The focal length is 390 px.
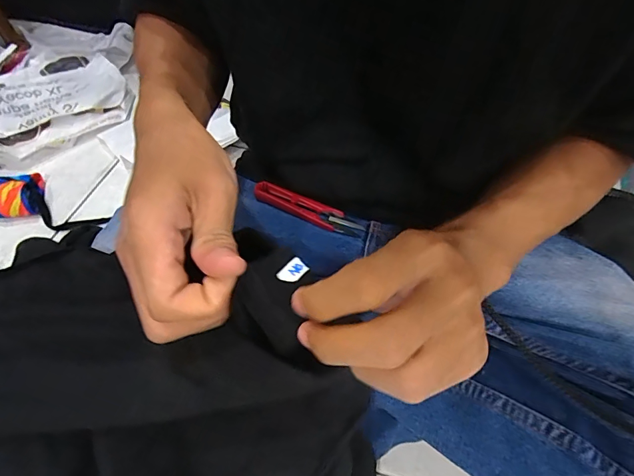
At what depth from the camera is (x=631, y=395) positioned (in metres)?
0.231

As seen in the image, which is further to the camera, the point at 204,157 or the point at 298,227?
the point at 298,227

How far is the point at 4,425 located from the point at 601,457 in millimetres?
336

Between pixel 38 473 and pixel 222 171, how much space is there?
7.87 inches

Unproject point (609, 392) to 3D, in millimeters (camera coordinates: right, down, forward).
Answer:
(177, 94, 237)

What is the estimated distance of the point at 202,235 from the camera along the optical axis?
0.676 ft

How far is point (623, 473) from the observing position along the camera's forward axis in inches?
8.58

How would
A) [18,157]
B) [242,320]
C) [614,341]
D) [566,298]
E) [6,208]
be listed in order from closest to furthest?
[242,320] < [614,341] < [566,298] < [6,208] < [18,157]

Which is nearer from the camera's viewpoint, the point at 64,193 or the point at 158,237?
the point at 158,237

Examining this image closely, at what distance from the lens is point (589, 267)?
1.013 ft

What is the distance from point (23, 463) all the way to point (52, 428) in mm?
25

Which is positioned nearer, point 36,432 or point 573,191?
point 36,432

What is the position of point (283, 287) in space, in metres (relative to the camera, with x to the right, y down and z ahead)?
(-0.017, 0.026, 0.204)

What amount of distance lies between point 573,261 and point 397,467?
24.9 centimetres

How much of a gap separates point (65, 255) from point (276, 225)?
0.155 meters

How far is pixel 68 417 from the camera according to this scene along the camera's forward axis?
0.222m

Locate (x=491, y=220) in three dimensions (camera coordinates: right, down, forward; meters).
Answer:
(0.118, -0.012, 0.264)

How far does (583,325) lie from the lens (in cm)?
26.9

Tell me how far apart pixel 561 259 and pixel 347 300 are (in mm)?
235

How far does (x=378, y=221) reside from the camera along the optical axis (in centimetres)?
34.8

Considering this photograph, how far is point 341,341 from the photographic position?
0.169m

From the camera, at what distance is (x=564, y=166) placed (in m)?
0.297

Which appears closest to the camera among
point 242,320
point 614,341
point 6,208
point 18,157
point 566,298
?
point 242,320
